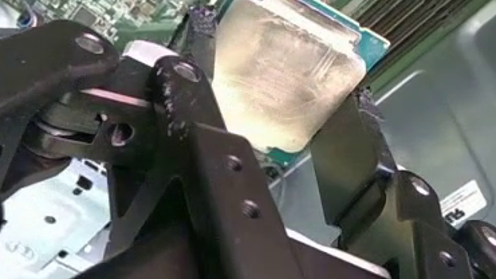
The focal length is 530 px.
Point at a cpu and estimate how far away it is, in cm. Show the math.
Pixel: (284, 67)
Edges: (216, 32), (338, 105)
Span in pixels = sqrt((338 - 216)^2 + (105 - 32)^2) = 142 px
Actual span ≈ 4.1 cm
Distance = focal length * actual span / span in pixels = 530 * 4.1 / 142 = 15.3 cm
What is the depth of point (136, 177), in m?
0.11
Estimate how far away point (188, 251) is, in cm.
7.5
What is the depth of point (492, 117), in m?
0.25
